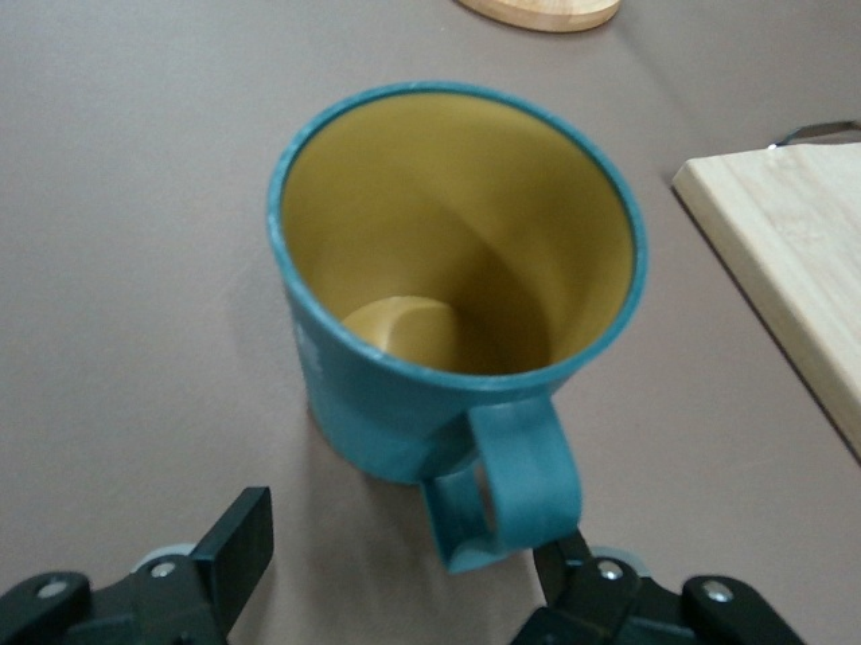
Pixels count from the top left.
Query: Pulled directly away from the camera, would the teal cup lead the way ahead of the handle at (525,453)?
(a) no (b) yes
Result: b
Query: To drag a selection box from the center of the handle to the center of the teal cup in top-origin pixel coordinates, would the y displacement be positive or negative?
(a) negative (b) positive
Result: a
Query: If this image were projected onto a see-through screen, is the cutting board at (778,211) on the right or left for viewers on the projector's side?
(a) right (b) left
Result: a
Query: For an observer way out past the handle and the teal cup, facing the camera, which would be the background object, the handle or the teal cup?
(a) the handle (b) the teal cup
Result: a
